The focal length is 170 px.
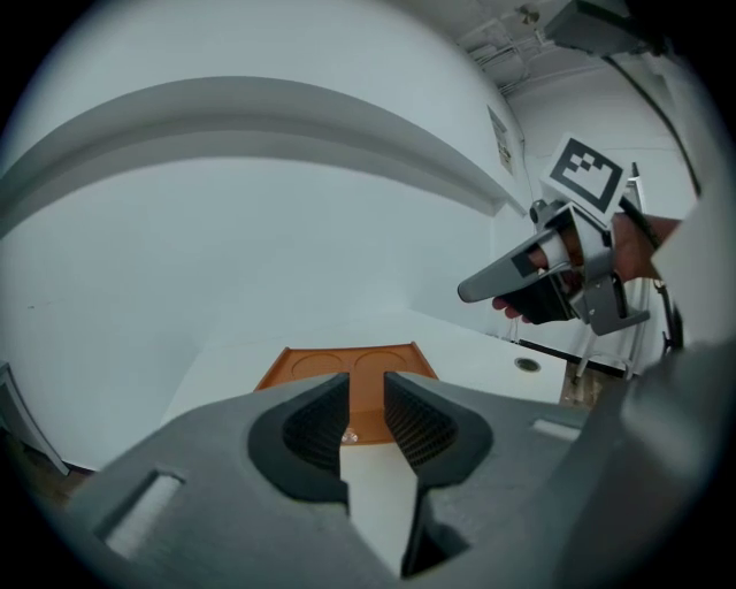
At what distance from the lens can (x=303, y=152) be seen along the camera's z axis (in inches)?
17.10

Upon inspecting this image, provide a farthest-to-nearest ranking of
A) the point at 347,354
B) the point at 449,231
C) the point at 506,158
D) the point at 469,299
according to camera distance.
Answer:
the point at 506,158 > the point at 449,231 > the point at 347,354 > the point at 469,299

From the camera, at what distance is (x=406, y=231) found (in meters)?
0.687

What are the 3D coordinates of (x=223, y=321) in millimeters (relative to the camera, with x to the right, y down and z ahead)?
(-408, 80, 404)

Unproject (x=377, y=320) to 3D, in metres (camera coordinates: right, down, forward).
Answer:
(0.034, 0.099, 0.628)

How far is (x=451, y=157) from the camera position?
0.620 meters

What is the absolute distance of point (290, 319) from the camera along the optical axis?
0.508 meters

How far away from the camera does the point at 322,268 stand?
1.762ft

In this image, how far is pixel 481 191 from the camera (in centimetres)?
96.2

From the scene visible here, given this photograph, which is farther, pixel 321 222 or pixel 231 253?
pixel 321 222

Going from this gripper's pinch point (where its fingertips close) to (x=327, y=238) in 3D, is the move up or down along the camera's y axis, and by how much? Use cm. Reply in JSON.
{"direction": "up", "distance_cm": 22.7}

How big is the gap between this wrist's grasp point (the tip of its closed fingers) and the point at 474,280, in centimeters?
11.8

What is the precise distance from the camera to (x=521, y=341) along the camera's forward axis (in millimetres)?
1511

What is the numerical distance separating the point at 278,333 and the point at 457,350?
0.517 meters

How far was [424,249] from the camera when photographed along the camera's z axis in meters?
0.759

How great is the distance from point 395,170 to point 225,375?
861 millimetres

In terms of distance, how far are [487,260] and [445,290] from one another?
56.3cm

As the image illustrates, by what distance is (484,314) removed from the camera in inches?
48.91

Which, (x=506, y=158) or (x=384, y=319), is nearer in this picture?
(x=384, y=319)

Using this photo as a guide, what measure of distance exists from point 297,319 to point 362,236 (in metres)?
0.355

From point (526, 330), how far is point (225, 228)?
240.5 cm

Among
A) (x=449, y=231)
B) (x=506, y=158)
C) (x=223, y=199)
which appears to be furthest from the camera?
(x=506, y=158)

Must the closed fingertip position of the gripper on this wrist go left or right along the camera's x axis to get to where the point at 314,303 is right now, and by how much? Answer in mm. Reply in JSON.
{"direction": "left", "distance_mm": 181}

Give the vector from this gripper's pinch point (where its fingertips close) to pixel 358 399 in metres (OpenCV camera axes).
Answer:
(-0.021, 0.080, 0.087)

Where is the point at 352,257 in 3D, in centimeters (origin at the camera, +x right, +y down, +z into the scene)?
(-5.5, -12.4, 58.5)

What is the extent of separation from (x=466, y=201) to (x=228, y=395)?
1306 millimetres

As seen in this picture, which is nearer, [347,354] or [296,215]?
[347,354]
